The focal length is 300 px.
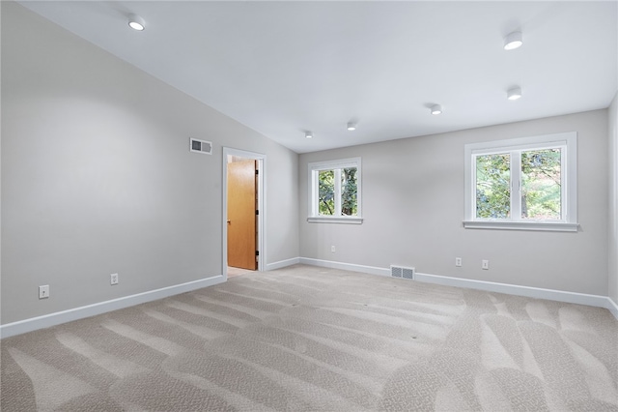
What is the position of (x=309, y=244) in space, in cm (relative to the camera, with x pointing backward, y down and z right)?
(-620, 80, 1)

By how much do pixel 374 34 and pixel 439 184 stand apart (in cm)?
276

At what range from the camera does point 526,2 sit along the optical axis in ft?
6.93

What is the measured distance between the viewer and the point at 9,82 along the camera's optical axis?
2.78m

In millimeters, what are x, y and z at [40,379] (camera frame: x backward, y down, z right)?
(-2076, 1212, -1880)

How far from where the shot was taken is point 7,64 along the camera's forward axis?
276 cm

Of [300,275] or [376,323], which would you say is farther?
[300,275]

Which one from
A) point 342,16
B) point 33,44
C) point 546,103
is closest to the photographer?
point 342,16

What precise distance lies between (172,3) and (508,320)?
4445mm

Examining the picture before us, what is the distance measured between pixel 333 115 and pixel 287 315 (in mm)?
2844

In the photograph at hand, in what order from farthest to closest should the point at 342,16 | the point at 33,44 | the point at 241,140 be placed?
the point at 241,140, the point at 33,44, the point at 342,16

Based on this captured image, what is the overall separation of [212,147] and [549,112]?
4611 mm

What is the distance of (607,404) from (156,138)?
4.87 metres

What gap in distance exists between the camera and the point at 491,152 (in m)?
4.25

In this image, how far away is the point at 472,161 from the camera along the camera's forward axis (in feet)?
14.4

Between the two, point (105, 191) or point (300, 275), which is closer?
point (105, 191)

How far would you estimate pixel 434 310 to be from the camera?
3.43 m

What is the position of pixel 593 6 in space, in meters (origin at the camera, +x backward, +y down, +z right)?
(-2.11, -1.41, 2.02)

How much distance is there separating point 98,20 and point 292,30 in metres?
1.96

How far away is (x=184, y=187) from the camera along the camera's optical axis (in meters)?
4.27

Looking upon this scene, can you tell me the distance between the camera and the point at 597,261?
3.58 m

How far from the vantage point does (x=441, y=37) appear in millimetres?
2551

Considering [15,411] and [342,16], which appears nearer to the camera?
[15,411]
